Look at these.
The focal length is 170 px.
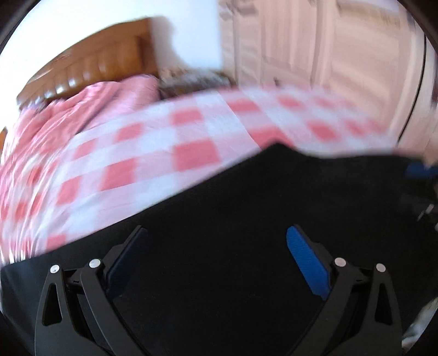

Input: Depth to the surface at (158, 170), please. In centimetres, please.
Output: The depth is 20.5 cm.
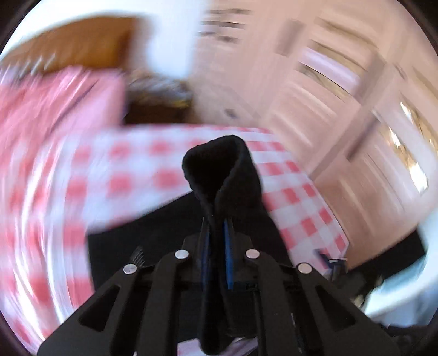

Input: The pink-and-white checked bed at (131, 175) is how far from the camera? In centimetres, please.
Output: It's roughly 35.1 cm from the lens.
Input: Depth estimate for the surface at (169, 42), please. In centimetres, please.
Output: I'd estimate 116.6 cm.
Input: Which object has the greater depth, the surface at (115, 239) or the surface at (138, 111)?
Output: the surface at (138, 111)
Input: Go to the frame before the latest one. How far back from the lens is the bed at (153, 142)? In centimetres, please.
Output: Around 24.5 cm.
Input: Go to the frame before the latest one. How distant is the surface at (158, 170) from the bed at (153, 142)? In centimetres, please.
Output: That's roughly 6.6 cm.
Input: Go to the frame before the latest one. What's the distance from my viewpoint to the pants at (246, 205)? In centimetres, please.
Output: That's 15.6 cm.
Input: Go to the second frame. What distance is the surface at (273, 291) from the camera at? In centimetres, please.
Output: Maybe 5.3 cm.
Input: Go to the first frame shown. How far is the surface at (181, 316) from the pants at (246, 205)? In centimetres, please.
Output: They're about 11.6 cm apart.
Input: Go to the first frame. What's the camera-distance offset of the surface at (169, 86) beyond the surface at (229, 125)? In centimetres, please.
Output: Depth difference is 83.9 cm.
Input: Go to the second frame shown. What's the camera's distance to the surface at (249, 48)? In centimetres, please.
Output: The surface at (249, 48) sits about 72.1 cm away.
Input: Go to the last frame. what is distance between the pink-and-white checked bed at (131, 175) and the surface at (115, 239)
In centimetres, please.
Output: Estimated: 15.8 cm.
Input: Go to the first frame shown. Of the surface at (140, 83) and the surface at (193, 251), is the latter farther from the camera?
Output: no
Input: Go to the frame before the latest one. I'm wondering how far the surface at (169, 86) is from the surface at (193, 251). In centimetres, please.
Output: roughly 129.1 cm
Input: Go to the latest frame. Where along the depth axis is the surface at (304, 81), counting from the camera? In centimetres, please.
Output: Depth: 52.4 cm.
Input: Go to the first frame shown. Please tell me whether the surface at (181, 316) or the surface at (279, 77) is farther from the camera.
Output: It's the surface at (279, 77).
